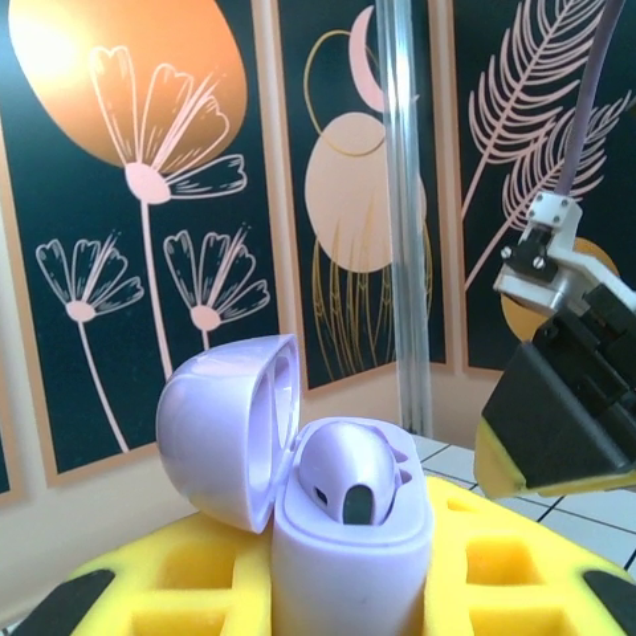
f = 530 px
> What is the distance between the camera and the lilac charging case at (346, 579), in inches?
roughly 2.3 inches
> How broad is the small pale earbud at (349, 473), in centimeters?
roughly 1.3 centimeters
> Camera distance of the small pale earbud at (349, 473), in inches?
roughly 2.6 inches
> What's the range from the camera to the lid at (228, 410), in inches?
roughly 2.6 inches
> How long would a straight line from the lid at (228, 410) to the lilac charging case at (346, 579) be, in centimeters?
roughly 2.4 centimeters
